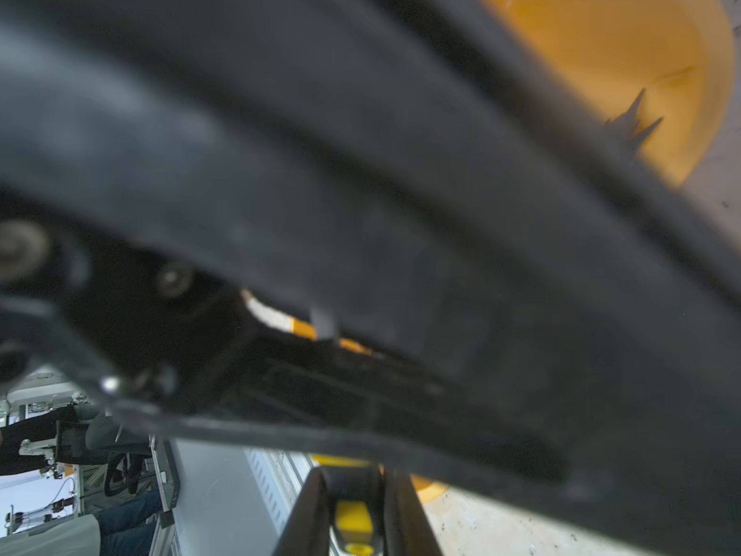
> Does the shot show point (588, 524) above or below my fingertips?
below
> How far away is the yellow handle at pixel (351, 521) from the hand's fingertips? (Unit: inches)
0.7 inches
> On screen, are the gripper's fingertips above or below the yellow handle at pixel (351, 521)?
above
